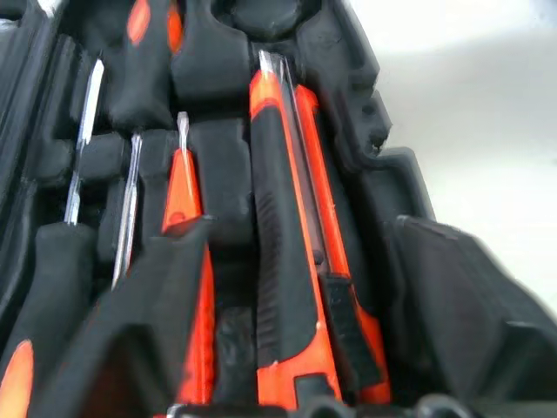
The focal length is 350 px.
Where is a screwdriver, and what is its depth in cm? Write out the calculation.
Location: (55, 306)
Edge pixels: (37, 234), (94, 250)
Size in the image = sqrt((94 - 37)^2 + (250 - 234)^2) = 59 px
Real size: about 1.9 cm
Distance from the camera = focal length * real size / size in the image = 350 * 1.9 / 59 = 11.3 cm
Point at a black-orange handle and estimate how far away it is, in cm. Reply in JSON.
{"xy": [297, 372], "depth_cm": 8.0}
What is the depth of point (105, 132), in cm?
14.5
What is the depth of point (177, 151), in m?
0.129
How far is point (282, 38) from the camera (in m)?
0.159
